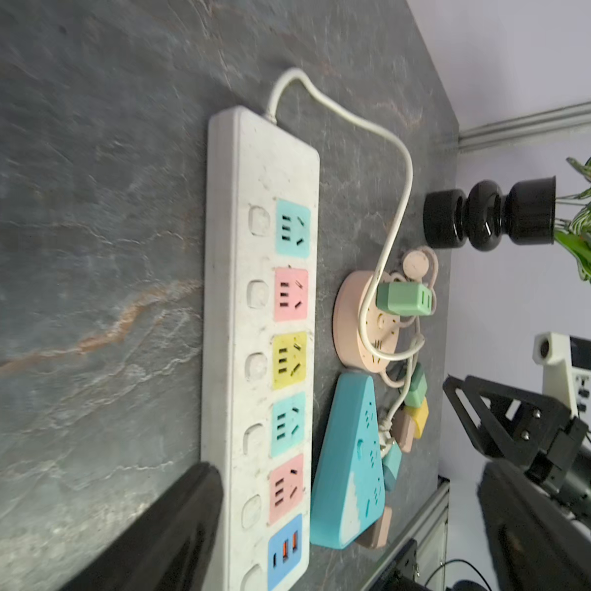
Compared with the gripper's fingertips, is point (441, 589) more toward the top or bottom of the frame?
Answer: bottom
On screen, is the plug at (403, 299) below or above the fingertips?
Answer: above
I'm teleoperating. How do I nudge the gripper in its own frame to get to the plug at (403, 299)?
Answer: right: 5.6cm, down: 6.3cm, forward: 22.0cm
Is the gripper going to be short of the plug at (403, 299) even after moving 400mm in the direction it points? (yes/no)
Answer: no
